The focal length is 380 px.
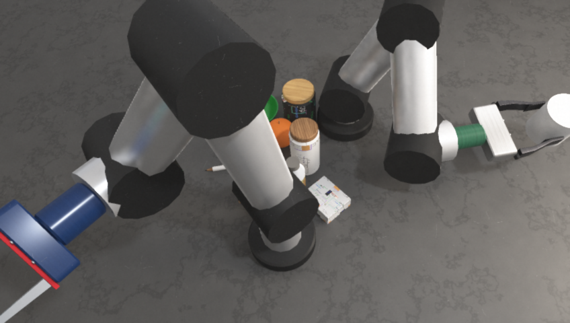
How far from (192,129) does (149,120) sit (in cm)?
8.1

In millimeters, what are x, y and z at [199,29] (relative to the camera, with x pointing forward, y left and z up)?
(340, 76, 117)

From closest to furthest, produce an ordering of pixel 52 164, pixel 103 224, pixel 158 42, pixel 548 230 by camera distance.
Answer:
pixel 158 42
pixel 548 230
pixel 103 224
pixel 52 164

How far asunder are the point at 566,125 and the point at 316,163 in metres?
0.51

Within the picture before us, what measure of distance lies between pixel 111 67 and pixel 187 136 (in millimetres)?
919

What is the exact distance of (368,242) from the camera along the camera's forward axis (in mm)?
806

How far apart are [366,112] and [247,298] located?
1.744 ft

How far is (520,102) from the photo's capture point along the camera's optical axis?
812mm

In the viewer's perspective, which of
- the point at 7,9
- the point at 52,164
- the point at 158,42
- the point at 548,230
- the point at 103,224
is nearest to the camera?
the point at 158,42

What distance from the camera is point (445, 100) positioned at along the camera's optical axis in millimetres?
1024

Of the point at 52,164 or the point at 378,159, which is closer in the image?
the point at 378,159

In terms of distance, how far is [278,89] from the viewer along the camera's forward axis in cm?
109.6

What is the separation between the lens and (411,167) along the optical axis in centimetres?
76.2

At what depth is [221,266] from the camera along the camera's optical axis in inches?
31.44

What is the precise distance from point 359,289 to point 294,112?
435 mm

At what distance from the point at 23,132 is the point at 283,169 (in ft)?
2.93

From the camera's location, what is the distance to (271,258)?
76.4 cm

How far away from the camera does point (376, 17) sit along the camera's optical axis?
1.26 m

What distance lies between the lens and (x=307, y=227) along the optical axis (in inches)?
31.41

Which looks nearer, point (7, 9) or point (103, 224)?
point (103, 224)

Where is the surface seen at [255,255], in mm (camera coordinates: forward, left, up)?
(775, 61, -190)

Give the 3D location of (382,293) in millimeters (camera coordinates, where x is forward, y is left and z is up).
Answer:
(743, -189, -256)
